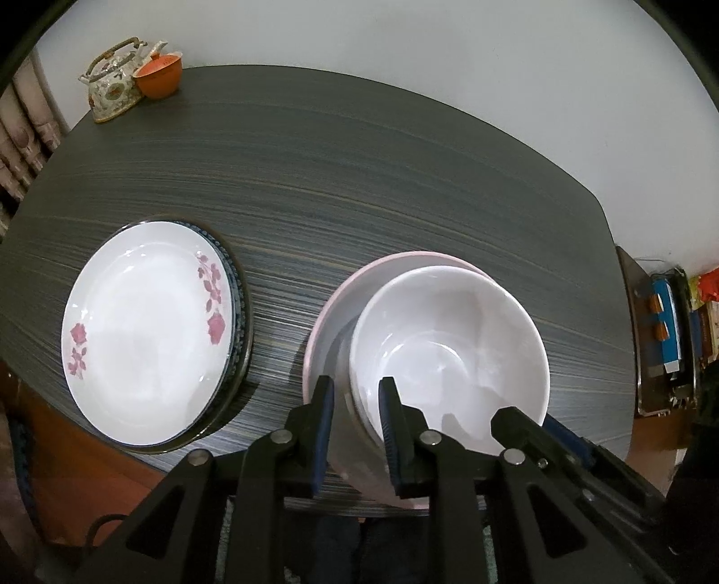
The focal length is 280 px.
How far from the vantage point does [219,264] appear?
18.6 cm

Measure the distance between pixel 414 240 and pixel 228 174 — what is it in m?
0.202

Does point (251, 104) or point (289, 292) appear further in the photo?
point (251, 104)

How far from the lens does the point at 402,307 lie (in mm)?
160

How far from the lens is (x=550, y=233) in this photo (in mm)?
320

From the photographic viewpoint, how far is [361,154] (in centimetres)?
28.0

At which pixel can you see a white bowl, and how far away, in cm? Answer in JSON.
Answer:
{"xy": [449, 341], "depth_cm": 17.6}

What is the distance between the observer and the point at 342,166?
26.9 centimetres

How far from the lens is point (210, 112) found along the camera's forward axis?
0.862 ft

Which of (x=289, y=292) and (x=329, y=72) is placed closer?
(x=289, y=292)

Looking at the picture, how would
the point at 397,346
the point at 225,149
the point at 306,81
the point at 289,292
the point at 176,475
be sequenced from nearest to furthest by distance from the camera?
the point at 176,475 → the point at 397,346 → the point at 289,292 → the point at 225,149 → the point at 306,81

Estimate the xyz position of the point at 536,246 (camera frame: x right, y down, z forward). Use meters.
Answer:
(0.236, -0.081, 0.302)

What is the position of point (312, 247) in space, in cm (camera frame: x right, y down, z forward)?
(-3.8, -5.3, 23.5)

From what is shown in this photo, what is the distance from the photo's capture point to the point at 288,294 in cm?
21.9

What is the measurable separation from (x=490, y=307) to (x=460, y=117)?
15.18 inches

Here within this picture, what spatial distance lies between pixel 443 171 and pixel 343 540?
0.404 meters

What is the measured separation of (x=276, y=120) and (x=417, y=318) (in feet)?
0.961

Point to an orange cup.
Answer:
[160, 76]

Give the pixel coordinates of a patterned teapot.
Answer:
(112, 81)

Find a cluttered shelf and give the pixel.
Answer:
(664,332)

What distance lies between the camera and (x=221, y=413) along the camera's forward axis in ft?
0.550

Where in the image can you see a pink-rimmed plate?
(327, 324)
